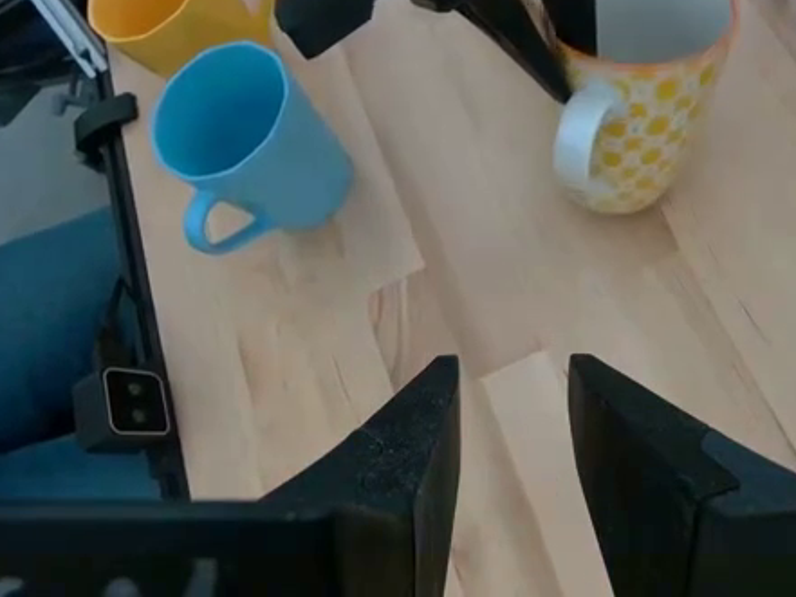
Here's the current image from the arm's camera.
Q: Look at the handle @ (596, 103). Is the cup @ (186, 8) closer to the camera than that, or farther? Format: JSON
A: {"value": "farther"}
Q: Considering the location of the cup @ (186, 8), what displacement along the camera's left/right, up/down and forward/back would the mug @ (286, 152) need to reach it? (Unit: cm) Positive means right and up and forward. Format: JSON
A: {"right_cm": -7.2, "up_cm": 9.6, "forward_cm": 3.3}
Q: Should the gripper move to the right or to the left in order to pull away from the handle @ (596, 103)? Format: JSON
A: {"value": "left"}
Q: Up or down in the image: which way must the cup @ (186, 8) move to reach the handle @ (596, 103)? Format: JSON
A: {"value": "down"}
